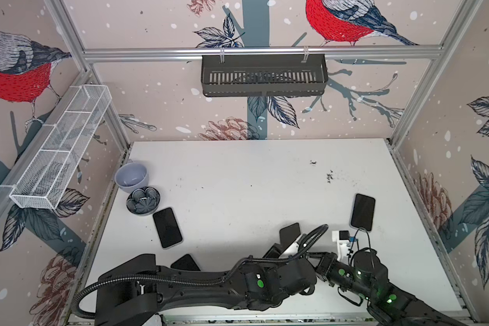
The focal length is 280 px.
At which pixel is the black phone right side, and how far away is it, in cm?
(362, 214), 98.8 cm
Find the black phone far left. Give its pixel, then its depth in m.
(170, 234), 0.958 m
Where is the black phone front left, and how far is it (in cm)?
(186, 262), 89.4 cm
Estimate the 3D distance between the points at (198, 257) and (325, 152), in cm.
68.7
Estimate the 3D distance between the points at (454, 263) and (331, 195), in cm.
44.6
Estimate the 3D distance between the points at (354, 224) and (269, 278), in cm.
50.7
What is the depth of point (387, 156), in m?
1.22
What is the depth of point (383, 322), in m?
0.62
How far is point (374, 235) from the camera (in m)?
0.97
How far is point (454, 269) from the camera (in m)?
0.93
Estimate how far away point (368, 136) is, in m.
1.28
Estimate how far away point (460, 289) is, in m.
0.89
